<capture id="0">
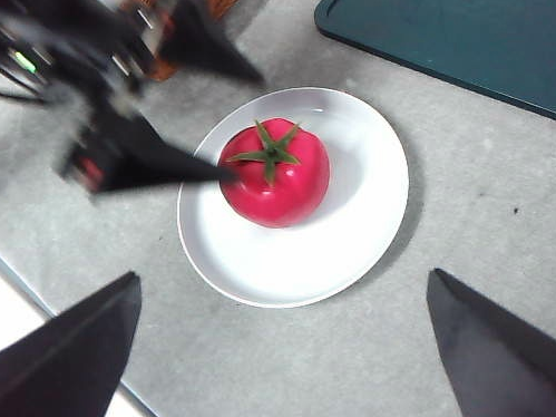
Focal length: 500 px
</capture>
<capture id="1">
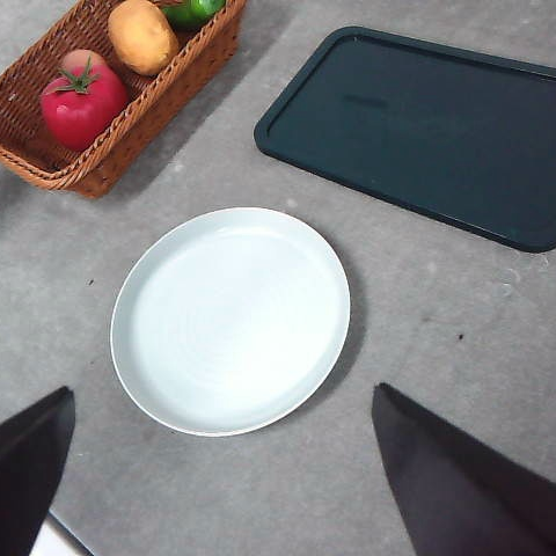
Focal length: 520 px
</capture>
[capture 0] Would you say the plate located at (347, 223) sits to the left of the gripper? No
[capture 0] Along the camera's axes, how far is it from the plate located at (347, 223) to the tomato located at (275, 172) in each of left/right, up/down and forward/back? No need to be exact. 0.05 metres left, 0.04 metres up and 0.04 metres back
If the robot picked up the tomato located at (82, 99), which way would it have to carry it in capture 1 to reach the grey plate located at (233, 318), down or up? Down
